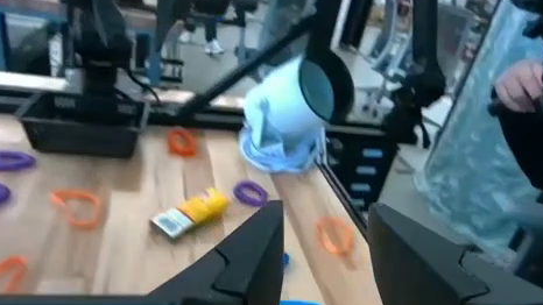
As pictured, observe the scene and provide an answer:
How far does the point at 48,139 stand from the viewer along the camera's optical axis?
20.44 inches

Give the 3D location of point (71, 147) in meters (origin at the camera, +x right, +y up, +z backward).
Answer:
(-0.275, 0.007, -0.533)

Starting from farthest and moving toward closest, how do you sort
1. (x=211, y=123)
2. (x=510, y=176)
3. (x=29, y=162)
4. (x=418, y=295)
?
(x=510, y=176), (x=211, y=123), (x=29, y=162), (x=418, y=295)

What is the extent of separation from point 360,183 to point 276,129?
12.85 inches

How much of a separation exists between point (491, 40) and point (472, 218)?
102.3 cm

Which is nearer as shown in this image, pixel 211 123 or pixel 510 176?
pixel 211 123

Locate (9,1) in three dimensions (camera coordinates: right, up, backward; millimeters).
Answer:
(-952, 550, -1426)

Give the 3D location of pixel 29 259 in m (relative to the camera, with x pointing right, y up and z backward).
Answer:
(-0.231, -0.102, -0.369)

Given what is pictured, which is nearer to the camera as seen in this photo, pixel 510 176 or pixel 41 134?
pixel 41 134

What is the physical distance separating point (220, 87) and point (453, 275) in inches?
25.28

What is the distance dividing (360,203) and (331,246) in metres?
0.42

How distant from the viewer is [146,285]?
36.6 centimetres

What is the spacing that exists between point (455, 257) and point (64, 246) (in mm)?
412

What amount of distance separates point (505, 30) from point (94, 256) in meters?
2.24

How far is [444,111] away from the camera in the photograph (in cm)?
274.5

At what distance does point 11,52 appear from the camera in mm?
1593

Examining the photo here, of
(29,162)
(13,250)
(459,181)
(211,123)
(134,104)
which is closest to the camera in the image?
(13,250)

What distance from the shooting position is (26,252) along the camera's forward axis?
0.38 m

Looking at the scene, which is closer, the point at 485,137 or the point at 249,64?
the point at 249,64

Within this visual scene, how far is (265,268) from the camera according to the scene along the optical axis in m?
0.07

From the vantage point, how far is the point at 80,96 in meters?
0.60

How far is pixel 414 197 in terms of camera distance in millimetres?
2464

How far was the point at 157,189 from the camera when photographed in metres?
0.51
